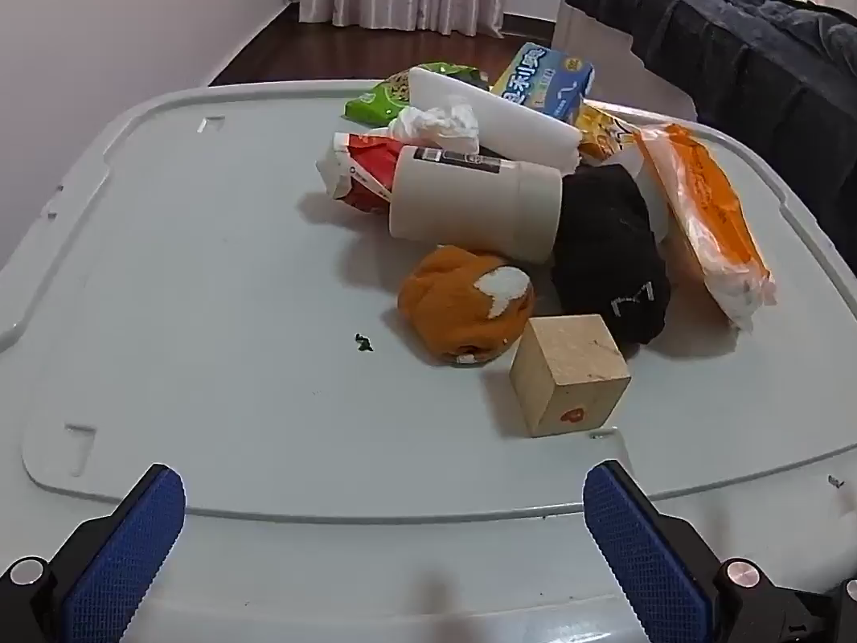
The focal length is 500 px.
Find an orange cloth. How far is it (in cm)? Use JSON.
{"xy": [465, 303], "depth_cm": 20.5}
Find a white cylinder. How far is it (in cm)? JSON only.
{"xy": [474, 202], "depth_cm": 21.0}
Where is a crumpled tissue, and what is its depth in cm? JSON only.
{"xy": [436, 123], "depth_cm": 24.7}
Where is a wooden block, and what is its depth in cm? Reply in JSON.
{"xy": [570, 385], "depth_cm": 16.9}
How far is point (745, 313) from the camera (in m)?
0.20
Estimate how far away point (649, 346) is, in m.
0.23
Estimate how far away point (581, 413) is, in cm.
18.3
